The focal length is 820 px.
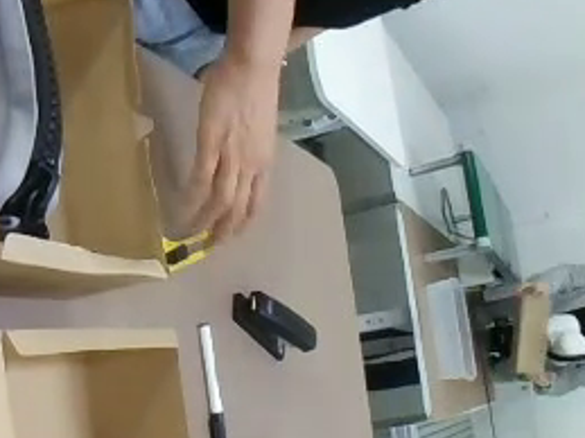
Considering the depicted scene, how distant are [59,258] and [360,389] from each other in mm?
811

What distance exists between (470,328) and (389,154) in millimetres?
912

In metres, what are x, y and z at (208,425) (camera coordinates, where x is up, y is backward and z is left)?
(-0.195, -0.756, 0.079)

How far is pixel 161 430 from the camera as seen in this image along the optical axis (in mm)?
574

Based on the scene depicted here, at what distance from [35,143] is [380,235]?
2.122 meters

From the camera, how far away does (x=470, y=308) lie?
2519 millimetres

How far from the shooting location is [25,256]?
436 millimetres

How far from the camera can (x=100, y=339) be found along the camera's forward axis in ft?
1.686

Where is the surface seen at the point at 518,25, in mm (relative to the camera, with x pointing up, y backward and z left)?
(720, -2885, -822)

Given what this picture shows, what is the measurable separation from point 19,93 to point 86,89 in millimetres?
168

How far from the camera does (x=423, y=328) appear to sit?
209.4 cm

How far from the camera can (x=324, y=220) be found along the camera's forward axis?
1.203 m

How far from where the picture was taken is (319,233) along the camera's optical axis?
1.175 m

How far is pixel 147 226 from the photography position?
1.927 ft

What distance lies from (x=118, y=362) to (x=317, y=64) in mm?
970

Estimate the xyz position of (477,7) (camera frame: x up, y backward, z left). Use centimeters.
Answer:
(75.6, -279.7, -65.0)

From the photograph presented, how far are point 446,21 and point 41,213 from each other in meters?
2.597

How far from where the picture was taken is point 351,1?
87.1cm
